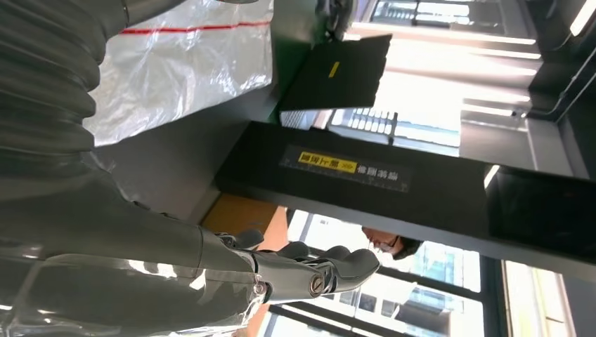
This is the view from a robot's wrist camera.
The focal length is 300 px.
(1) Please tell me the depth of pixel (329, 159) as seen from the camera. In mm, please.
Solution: 517 millimetres
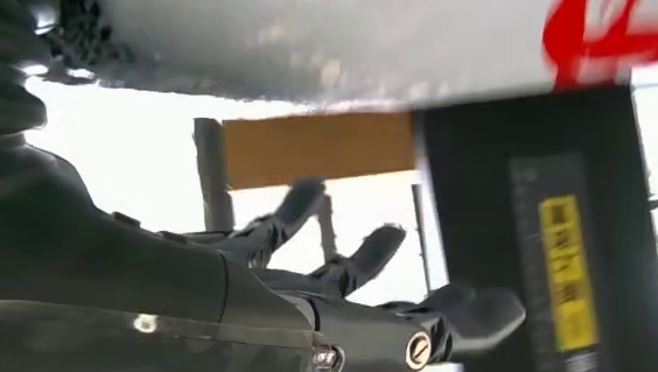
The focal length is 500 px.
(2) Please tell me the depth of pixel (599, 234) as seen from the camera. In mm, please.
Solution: 319 millimetres
